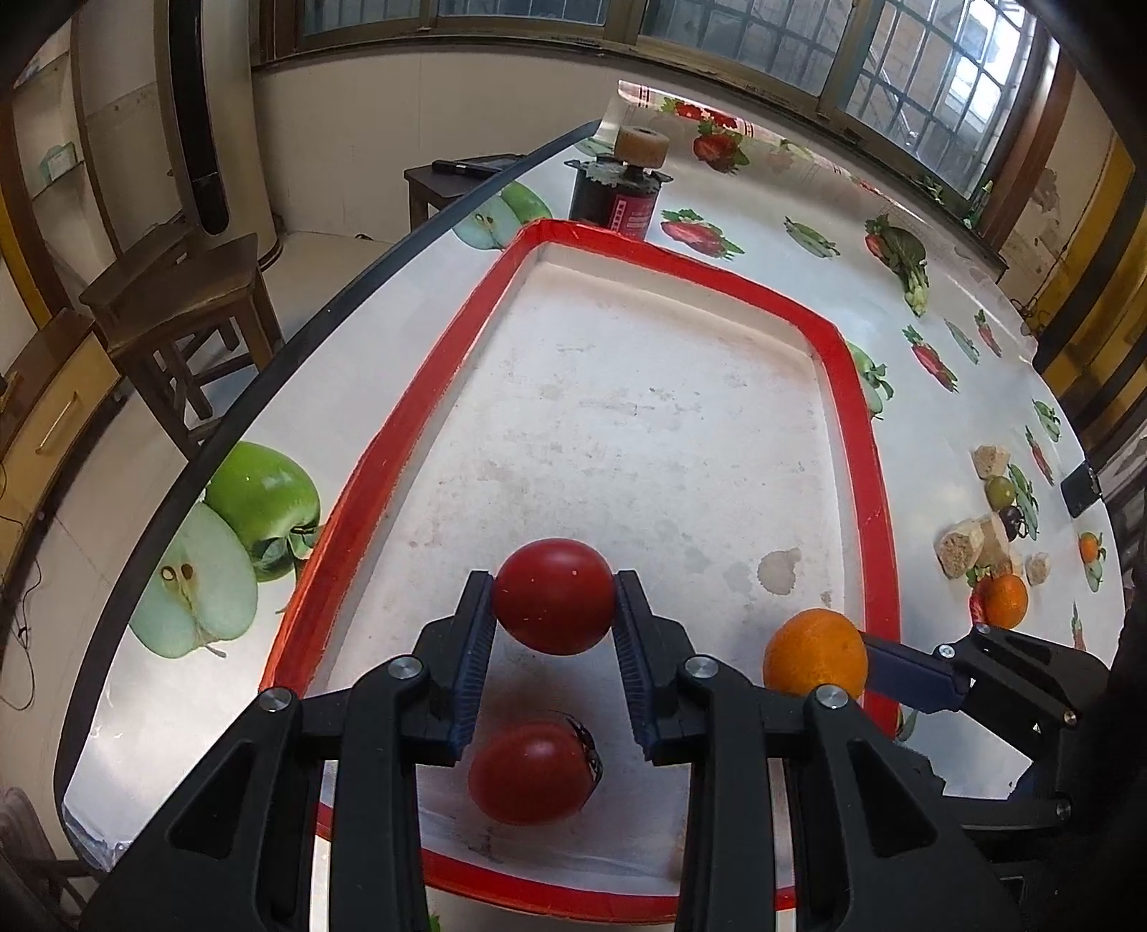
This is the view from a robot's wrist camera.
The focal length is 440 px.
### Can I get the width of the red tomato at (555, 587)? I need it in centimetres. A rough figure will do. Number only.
3

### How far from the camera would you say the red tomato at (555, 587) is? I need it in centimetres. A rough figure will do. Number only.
10

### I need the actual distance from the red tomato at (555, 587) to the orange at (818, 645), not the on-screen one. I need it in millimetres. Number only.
77

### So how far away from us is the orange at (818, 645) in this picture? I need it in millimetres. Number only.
101

